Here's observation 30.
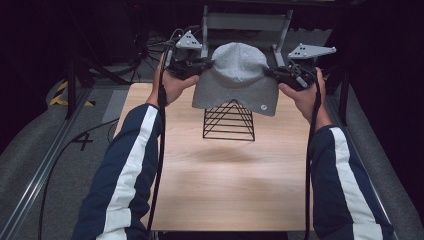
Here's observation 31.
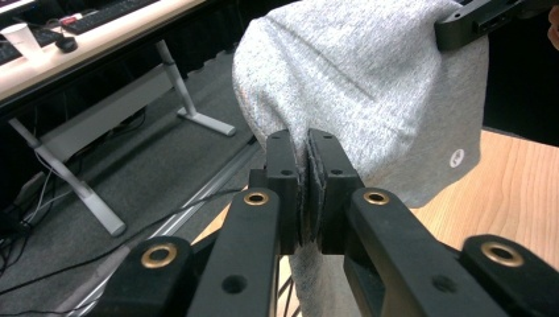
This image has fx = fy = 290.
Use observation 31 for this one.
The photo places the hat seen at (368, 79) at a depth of 166 mm.
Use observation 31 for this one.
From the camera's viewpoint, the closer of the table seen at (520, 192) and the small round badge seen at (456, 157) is the small round badge.
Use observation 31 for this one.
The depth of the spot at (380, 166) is 160 mm.
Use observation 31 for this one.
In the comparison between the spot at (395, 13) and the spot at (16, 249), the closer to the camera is the spot at (395, 13).
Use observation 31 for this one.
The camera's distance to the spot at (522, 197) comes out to 412 mm.
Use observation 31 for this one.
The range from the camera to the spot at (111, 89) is 1700 mm.
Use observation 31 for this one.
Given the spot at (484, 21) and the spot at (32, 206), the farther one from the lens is the spot at (32, 206).
